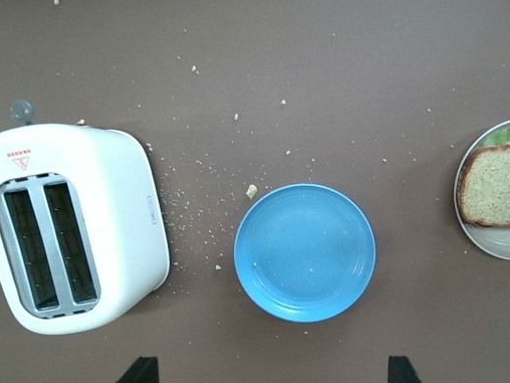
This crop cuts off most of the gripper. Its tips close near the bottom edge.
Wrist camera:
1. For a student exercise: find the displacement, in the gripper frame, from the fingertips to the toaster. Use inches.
9.2 in left, 2.1 in up, 9.9 in forward
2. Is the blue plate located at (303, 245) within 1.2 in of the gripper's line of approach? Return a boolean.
True
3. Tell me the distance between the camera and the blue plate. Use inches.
22.1 in
